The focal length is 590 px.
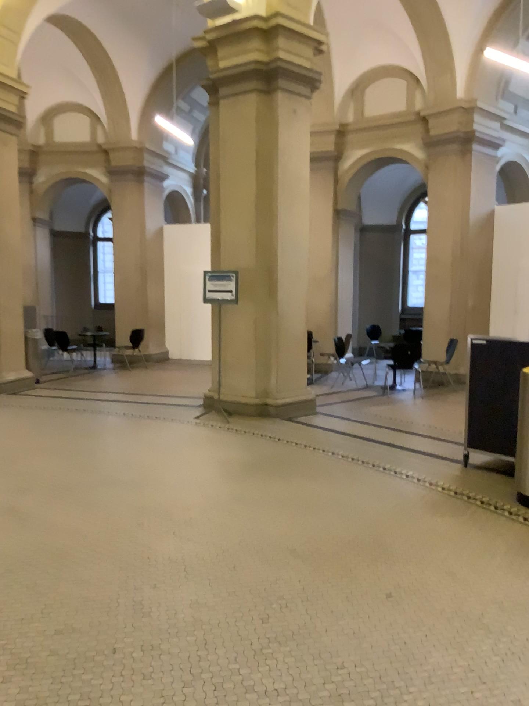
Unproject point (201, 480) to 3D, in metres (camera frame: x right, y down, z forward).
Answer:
(-0.52, 1.04, 4.80)

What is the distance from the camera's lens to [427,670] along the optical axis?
244 centimetres

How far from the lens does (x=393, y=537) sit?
146 inches

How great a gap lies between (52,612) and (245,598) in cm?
93

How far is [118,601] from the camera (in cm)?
293

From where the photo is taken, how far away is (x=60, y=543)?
3578mm

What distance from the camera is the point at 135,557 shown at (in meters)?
3.41

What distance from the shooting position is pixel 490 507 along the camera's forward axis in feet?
13.8

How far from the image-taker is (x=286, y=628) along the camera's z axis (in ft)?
8.89

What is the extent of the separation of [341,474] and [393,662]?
2.49 m

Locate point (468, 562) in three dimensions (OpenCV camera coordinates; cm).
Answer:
(115, 120, 337)

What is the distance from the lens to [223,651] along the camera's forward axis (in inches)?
100

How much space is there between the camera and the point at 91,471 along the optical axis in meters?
4.93

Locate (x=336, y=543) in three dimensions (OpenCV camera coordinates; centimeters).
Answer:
(43, 117, 361)
